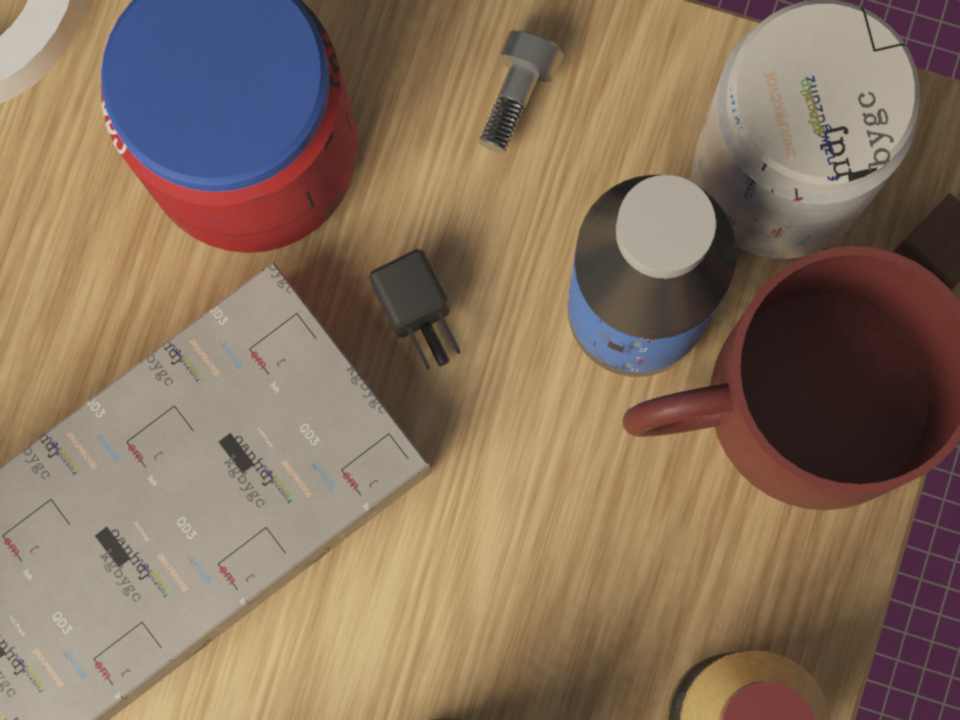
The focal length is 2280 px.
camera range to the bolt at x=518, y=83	0.861 meters
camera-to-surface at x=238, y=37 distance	0.764 meters
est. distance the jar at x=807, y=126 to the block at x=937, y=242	0.122 meters
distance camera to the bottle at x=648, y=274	0.709 meters
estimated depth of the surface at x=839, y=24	0.748 meters
